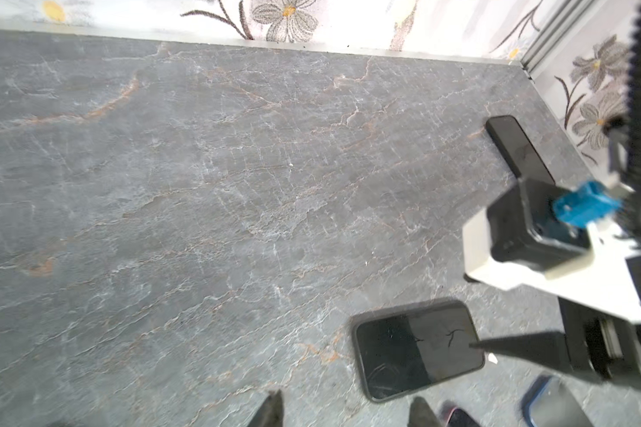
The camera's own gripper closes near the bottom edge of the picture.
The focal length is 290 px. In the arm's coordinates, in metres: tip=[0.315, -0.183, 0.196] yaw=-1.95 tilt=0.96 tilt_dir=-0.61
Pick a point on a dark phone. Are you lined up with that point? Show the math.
Dark phone: at (413, 350)
Where the gripper would land if it went straight down: (276, 401)
Error right in the image ≈ 0.135 m
Error up in the image ≈ 0.044 m
Image right, in the arm's axes = (cos(yaw), sin(yaw)) = (cos(-1.95), sin(-1.95)) = (-0.370, -0.929)
Image up, in the arm's axes = (-sin(yaw), cos(yaw)) = (0.929, -0.370)
Move = error right × image right + error up × image up = 0.135 × (-0.370, -0.929) + 0.044 × (0.929, -0.370) = (-0.009, -0.142) m
Goal = tip + move = (0.315, -0.183) + (-0.009, -0.142) = (0.306, -0.325) m
Length of the move = √((-0.009)² + (-0.142)²) = 0.142 m
Lined up (within 0.02 m)? 0.142 ≥ 0.02, so no
